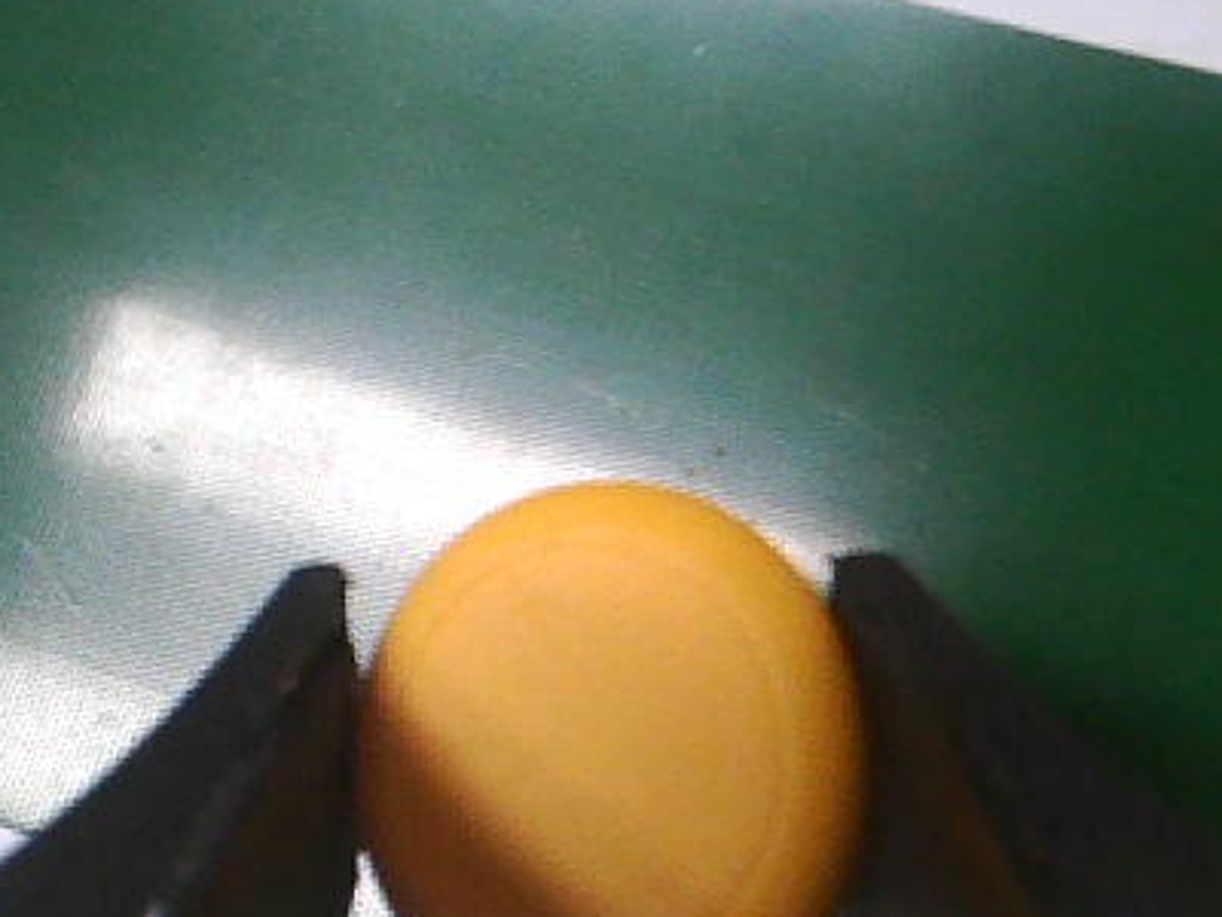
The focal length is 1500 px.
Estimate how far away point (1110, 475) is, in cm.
20.1
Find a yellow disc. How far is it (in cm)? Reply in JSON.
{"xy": [612, 762], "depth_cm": 9.6}
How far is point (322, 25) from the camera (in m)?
0.233
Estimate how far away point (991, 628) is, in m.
0.199
